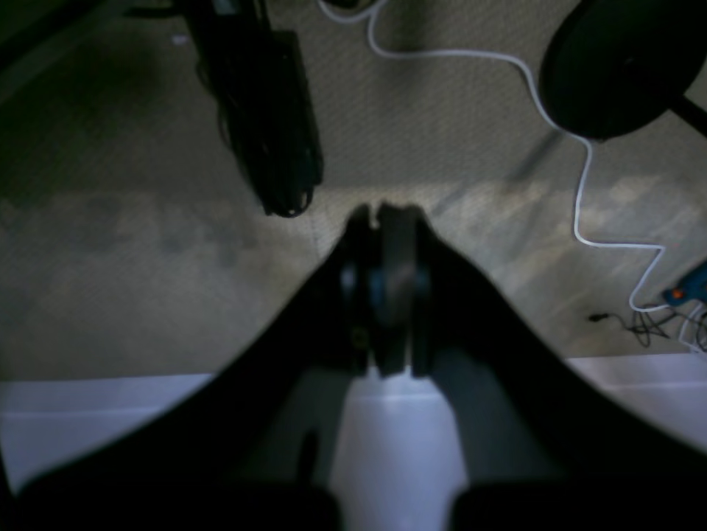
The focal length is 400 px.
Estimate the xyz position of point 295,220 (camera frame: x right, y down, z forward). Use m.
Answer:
(-0.101, -0.081, 0.744)

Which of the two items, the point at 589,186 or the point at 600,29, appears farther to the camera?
the point at 589,186

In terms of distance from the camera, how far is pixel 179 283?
86.1cm

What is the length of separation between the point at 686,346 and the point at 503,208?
2.549ft

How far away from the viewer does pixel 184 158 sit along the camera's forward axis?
2.183ft

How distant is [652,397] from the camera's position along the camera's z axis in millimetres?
965

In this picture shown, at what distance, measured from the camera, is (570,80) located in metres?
0.523

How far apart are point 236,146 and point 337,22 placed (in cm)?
21.9

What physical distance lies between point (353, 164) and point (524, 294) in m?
0.492

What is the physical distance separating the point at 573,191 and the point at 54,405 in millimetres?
1277

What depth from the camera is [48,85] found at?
0.595 metres

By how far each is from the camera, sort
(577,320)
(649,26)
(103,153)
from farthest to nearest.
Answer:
1. (577,320)
2. (103,153)
3. (649,26)

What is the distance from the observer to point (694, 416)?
930mm

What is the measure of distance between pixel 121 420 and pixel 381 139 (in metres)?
0.937

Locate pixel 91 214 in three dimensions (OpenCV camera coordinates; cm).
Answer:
(-44.4, -8.6, 74.6)

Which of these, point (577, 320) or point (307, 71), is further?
point (577, 320)

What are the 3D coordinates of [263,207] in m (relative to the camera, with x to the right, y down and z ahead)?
(-0.154, -0.101, 0.728)

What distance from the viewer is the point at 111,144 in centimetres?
65.5

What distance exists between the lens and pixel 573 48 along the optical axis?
0.496 m

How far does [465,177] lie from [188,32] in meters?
0.444

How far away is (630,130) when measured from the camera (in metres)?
0.563

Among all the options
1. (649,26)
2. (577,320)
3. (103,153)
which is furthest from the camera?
(577,320)
